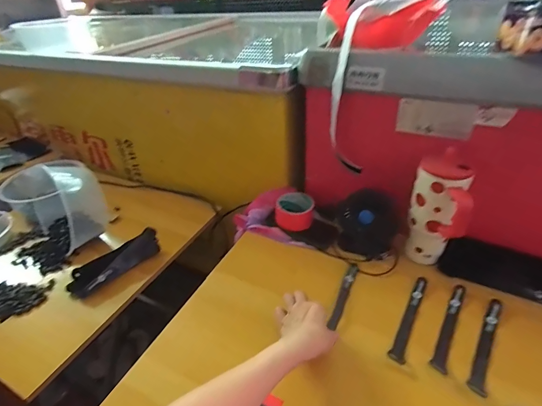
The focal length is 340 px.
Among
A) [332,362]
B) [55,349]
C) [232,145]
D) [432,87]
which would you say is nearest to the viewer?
[332,362]

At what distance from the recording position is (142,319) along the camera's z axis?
1.227 metres

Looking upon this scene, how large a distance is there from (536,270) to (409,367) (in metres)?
0.347

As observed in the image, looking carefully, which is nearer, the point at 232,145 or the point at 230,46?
the point at 232,145

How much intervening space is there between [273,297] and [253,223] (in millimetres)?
232

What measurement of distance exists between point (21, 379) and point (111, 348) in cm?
54.9

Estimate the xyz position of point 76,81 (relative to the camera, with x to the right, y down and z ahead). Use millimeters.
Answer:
(-860, -538, 1470)

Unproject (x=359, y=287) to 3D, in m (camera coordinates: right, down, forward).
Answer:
(0.168, 0.162, 0.664)

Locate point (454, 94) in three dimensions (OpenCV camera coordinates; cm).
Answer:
(32.0, -19.0, 61.5)

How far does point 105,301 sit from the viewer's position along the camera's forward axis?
0.765 m

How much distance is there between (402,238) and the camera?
719mm

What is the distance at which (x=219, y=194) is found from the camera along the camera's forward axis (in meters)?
1.600

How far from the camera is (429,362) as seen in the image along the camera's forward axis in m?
0.535

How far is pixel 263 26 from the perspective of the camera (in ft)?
7.644

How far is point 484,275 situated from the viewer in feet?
2.338

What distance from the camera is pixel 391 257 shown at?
725 mm

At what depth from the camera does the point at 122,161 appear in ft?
3.792

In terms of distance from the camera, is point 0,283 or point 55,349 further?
point 0,283

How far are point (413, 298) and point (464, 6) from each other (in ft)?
6.940

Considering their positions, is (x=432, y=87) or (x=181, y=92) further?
(x=181, y=92)

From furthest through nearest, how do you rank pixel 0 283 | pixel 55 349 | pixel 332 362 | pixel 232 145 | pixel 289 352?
pixel 232 145 → pixel 0 283 → pixel 55 349 → pixel 332 362 → pixel 289 352

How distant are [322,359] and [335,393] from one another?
52mm

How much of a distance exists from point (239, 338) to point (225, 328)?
1.25 inches
